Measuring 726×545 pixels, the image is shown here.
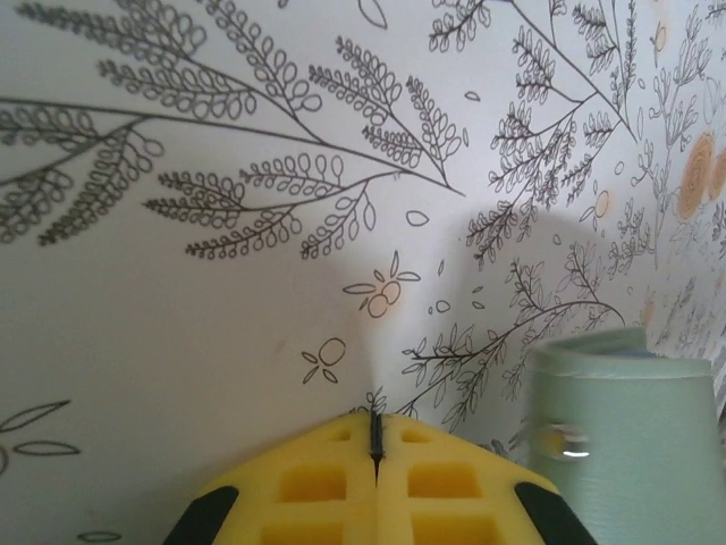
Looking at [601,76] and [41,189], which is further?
[601,76]

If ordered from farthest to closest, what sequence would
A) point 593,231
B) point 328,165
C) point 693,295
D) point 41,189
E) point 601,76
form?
1. point 693,295
2. point 593,231
3. point 601,76
4. point 328,165
5. point 41,189

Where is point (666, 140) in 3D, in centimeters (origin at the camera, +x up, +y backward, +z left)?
(5.0, -16.5, -11.3)

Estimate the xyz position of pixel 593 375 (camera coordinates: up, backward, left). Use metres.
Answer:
(-0.019, -0.080, -0.041)

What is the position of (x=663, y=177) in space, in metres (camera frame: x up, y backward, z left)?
(0.038, -0.174, -0.118)

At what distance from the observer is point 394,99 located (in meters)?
0.076

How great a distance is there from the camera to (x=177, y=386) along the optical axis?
6.4 cm

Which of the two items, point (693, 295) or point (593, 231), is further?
point (693, 295)

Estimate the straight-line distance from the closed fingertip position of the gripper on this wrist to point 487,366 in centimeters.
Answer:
4.3

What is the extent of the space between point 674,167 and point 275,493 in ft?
0.640

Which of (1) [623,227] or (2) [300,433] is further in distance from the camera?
(1) [623,227]

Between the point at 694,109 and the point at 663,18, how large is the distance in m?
0.058

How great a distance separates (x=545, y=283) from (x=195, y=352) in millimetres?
103

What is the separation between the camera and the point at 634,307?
0.630 ft

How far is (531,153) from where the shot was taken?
4.26 inches

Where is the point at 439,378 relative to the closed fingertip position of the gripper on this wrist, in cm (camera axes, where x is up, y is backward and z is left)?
(0.9, -1.4, -1.6)

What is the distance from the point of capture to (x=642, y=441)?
3.02 inches

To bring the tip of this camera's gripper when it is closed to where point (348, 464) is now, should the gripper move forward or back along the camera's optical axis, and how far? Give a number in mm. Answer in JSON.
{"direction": "back", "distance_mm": 24}

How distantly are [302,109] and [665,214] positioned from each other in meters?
0.182

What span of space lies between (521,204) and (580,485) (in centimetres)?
6.4

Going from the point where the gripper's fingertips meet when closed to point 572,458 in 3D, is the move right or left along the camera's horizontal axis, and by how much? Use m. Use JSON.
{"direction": "right", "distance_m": 0.035}

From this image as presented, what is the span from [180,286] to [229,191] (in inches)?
0.59

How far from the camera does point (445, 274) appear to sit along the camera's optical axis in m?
0.099

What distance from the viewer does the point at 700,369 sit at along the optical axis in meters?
0.086

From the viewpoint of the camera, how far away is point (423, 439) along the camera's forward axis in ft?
0.256

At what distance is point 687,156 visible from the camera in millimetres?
186

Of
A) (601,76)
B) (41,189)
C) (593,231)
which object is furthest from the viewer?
(593,231)
